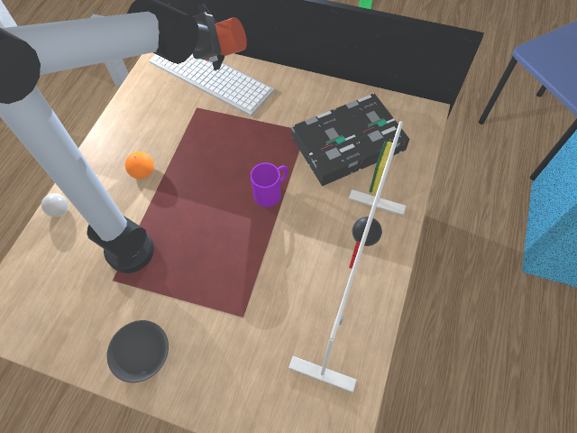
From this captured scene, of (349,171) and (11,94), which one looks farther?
(349,171)

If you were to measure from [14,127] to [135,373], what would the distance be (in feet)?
2.067

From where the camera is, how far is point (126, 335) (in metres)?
1.130

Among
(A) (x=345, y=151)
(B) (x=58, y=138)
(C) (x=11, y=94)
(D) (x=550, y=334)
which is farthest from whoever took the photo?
(D) (x=550, y=334)

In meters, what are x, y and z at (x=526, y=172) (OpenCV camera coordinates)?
(1.129, -0.208, 2.204)

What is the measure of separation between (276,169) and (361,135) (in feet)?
0.947

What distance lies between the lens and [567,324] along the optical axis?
1862 millimetres

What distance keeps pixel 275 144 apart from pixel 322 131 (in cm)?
15.2

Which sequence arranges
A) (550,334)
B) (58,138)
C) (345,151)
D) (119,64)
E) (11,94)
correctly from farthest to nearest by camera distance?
(119,64), (550,334), (345,151), (58,138), (11,94)

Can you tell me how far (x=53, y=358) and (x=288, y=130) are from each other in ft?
2.943

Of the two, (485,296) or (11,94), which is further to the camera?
(485,296)

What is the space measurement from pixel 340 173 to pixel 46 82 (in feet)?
6.540

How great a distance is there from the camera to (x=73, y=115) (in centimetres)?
242.2

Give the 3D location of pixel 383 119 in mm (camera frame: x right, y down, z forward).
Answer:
(285, -290, 1390)

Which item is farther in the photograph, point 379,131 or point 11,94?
point 379,131

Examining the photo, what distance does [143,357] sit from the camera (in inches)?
44.27

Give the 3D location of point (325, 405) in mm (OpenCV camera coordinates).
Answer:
(86, 436, 1070)

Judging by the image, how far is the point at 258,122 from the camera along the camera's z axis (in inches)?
57.68

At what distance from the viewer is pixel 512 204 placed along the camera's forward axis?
2125 millimetres

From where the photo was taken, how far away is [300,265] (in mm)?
1235

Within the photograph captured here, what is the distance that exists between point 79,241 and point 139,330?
0.329 metres

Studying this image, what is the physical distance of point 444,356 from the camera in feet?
5.940

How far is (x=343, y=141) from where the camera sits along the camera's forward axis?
1.355 m
